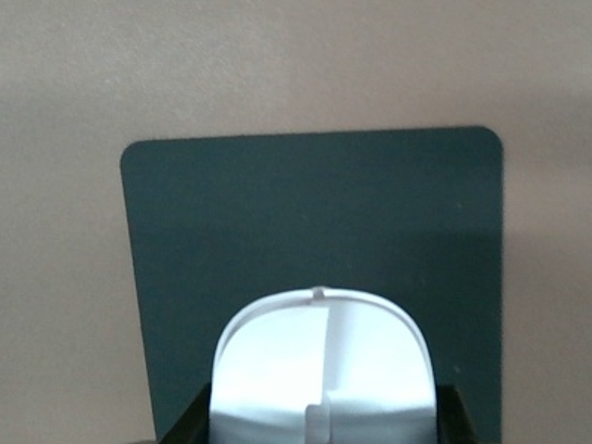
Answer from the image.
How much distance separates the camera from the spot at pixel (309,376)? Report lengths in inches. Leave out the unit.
5.4

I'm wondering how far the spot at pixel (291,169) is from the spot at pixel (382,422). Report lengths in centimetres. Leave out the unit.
13.1

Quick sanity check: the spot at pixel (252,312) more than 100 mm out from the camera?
Yes

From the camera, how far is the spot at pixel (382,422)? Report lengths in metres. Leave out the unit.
0.137

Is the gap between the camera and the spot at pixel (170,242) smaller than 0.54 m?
Yes

